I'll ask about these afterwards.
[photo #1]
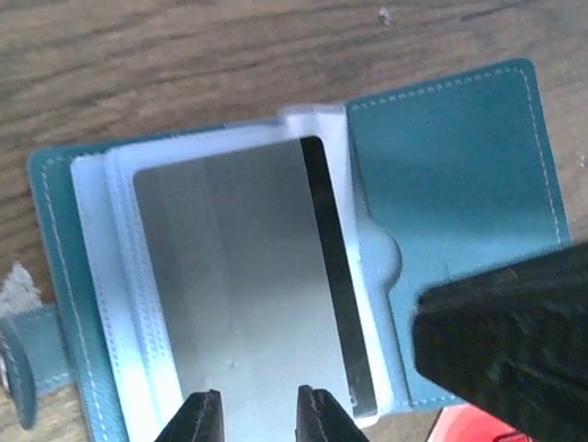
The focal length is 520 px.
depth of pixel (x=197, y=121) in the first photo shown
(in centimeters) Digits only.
15.9
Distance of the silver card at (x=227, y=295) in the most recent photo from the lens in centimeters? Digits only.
14.1
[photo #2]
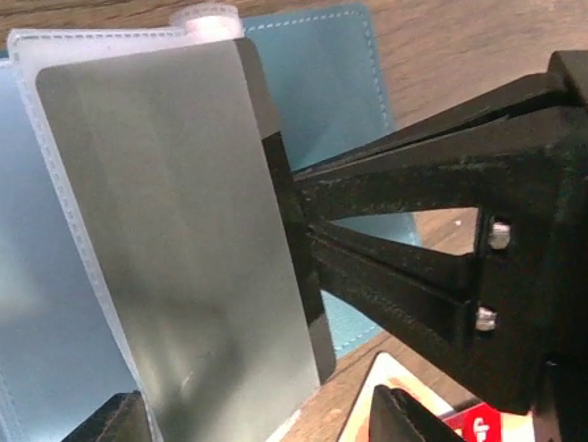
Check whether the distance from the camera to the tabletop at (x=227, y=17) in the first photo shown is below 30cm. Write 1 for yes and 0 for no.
1
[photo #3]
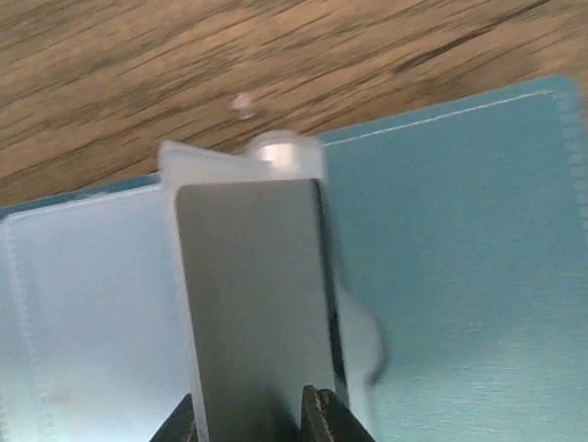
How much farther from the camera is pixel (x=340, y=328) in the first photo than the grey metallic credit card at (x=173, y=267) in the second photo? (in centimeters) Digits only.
5.3
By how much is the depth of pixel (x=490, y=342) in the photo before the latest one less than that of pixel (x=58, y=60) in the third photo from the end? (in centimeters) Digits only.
2.9
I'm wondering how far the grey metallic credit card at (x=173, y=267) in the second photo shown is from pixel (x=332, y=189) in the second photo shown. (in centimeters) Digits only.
4.2
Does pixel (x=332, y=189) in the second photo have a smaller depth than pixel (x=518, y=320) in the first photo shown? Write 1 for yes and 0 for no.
0
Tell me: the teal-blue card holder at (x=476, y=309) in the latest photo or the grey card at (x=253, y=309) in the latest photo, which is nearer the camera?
grey card
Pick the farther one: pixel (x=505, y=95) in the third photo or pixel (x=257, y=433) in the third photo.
pixel (x=505, y=95) in the third photo
